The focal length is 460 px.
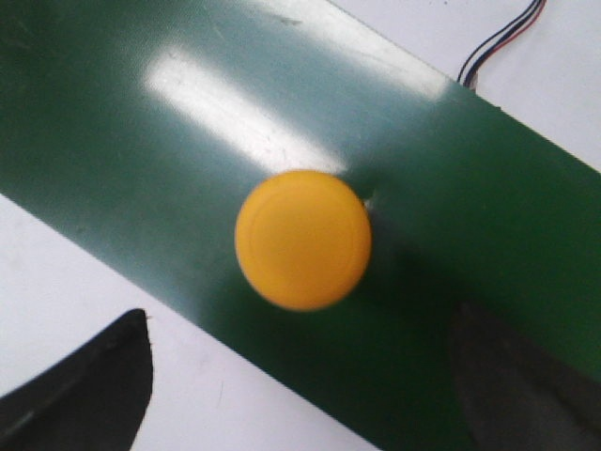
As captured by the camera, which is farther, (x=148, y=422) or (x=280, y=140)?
(x=148, y=422)

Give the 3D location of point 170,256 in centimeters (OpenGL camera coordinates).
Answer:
(-5.7, -1.9, -20.6)

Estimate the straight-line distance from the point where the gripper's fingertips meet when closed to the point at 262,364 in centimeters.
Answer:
9.8

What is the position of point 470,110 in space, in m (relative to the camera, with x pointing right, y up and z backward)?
(0.072, 0.043, -0.194)

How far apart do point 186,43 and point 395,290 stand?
140mm

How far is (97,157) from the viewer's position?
0.21 m

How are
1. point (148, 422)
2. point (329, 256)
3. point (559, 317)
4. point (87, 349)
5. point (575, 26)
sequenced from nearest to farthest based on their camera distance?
point (87, 349) < point (329, 256) < point (559, 317) < point (575, 26) < point (148, 422)

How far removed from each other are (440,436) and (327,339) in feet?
0.21

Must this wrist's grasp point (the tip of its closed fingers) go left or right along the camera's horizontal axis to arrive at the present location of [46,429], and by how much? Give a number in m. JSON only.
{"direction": "left", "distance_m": 0.040}

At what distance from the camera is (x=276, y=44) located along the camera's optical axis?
0.652ft

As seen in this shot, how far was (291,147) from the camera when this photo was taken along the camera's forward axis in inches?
7.88

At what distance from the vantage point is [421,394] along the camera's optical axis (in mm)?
202

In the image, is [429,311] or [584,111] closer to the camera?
[429,311]

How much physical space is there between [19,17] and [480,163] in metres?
0.21

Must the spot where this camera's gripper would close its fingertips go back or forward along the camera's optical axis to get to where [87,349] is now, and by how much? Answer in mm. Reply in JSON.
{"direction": "back", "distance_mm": 24}

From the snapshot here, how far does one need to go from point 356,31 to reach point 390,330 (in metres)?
0.13

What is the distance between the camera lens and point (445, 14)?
254 mm

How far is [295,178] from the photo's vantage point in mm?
128

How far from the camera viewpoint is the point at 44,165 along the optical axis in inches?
8.21

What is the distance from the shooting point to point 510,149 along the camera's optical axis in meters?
0.19

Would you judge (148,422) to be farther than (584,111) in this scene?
Yes

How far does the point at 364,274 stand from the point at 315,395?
58 mm

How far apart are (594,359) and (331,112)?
0.500 feet

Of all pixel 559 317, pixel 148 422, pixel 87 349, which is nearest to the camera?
pixel 87 349

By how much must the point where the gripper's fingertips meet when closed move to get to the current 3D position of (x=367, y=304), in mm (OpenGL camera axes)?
(28, -7, -85)

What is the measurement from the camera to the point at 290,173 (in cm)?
13.0

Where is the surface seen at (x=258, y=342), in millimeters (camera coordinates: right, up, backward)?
(-17, -57, -205)
